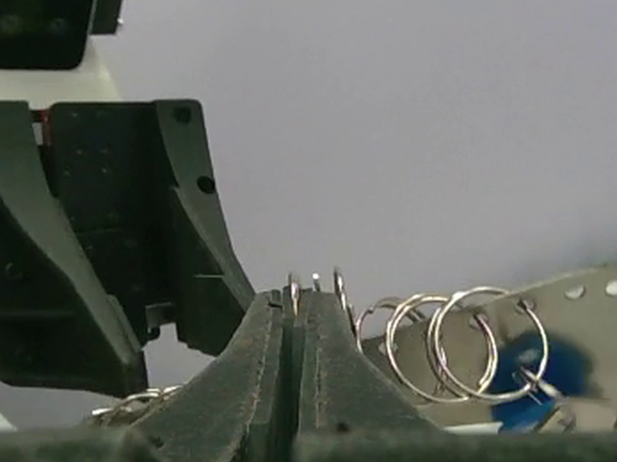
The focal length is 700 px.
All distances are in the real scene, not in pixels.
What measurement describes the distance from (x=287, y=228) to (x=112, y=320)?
602 mm

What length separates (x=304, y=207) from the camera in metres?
0.813

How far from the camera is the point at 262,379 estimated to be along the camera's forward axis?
0.095m

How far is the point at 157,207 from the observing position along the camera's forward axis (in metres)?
0.287

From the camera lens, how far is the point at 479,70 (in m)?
0.837

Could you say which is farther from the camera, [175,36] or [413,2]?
[413,2]

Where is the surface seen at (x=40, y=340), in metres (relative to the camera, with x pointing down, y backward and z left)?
(0.039, -0.249, 0.095)

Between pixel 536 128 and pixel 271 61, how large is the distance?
0.357 m

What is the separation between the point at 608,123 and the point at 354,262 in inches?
15.54

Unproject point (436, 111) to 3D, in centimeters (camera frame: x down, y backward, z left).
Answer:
(-14.5, -83.3, -15.4)

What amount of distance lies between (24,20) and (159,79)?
0.475 meters

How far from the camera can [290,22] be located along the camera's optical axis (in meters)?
0.755

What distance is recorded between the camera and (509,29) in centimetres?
83.6

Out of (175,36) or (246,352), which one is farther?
(175,36)

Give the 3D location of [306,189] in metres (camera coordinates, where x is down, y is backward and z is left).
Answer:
(-0.049, -0.809, 0.002)

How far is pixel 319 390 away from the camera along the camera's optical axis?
0.090m

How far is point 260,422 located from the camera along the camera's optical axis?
80 millimetres

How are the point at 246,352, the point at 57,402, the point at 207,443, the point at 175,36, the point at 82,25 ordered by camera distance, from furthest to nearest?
the point at 57,402, the point at 175,36, the point at 82,25, the point at 246,352, the point at 207,443

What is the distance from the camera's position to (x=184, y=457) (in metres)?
0.068

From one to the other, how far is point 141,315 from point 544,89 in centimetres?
72.4

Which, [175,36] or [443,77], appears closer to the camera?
[175,36]

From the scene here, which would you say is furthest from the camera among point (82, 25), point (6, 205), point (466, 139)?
point (466, 139)

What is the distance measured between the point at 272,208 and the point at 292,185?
3.5 cm
